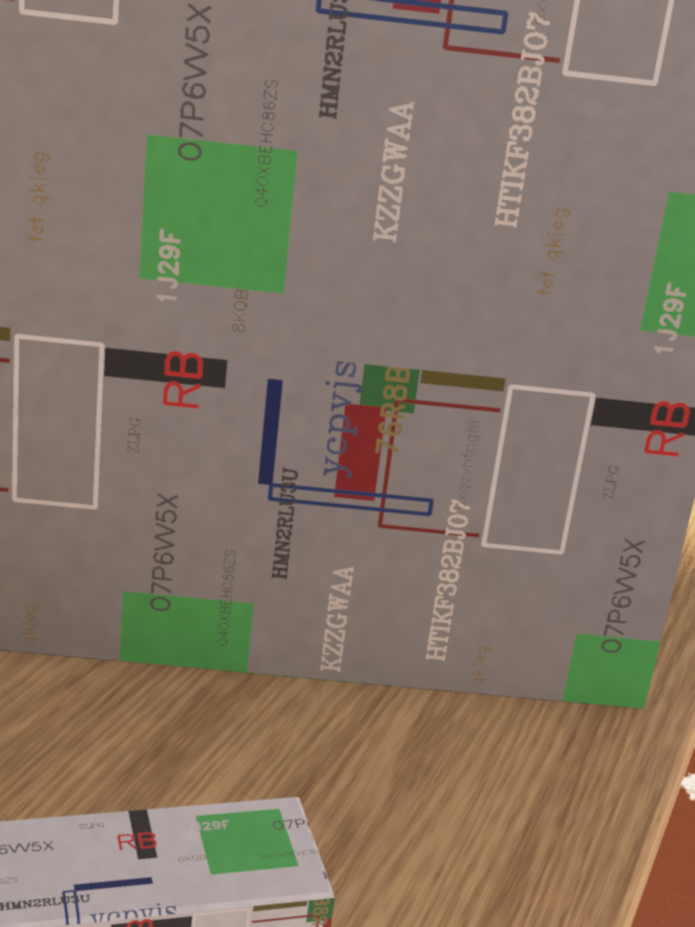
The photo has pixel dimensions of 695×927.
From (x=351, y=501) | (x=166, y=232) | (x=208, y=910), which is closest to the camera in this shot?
(x=208, y=910)

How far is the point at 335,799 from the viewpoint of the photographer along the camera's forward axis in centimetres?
40.2

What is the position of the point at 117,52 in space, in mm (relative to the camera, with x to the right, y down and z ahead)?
(-58, -104, 371)

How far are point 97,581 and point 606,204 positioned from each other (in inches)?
7.23

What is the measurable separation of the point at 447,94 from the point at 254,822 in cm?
19.3

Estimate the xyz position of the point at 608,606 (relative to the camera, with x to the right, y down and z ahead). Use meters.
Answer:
(0.079, 0.043, 0.442)

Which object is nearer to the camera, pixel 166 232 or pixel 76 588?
pixel 166 232

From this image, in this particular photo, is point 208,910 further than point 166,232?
No

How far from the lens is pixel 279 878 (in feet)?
0.885

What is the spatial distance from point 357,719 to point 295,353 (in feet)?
0.369

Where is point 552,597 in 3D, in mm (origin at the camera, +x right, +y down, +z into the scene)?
(62, 40, 440)

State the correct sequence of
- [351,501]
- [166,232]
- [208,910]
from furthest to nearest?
1. [351,501]
2. [166,232]
3. [208,910]

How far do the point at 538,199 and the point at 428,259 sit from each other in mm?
33

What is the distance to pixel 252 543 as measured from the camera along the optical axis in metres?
0.432

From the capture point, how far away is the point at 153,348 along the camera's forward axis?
40.5 cm

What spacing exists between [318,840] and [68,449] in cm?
13.0

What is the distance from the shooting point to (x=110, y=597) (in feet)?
1.443

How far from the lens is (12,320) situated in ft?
1.318

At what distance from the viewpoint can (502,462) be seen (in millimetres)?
421

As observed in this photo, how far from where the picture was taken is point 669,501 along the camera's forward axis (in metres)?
0.427

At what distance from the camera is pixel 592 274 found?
39.7cm

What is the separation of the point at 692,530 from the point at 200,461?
9.35 inches

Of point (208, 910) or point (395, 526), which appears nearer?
point (208, 910)
